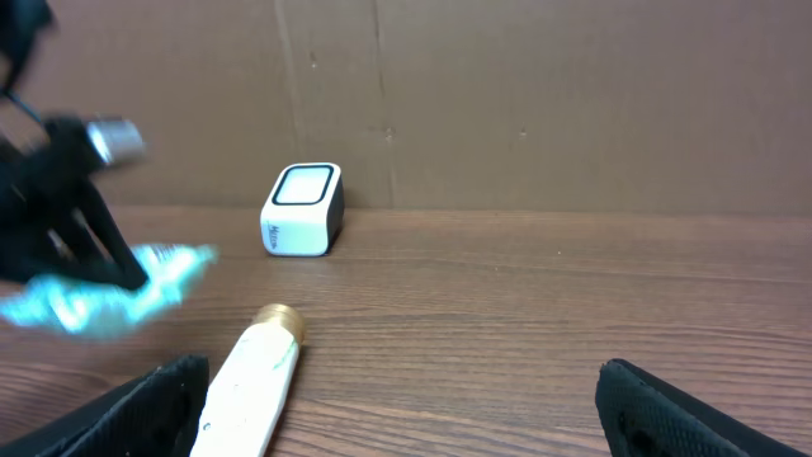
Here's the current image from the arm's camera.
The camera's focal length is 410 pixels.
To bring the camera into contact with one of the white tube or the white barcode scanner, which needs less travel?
the white tube
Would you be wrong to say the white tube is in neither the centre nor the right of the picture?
no
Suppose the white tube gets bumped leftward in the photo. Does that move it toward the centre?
no
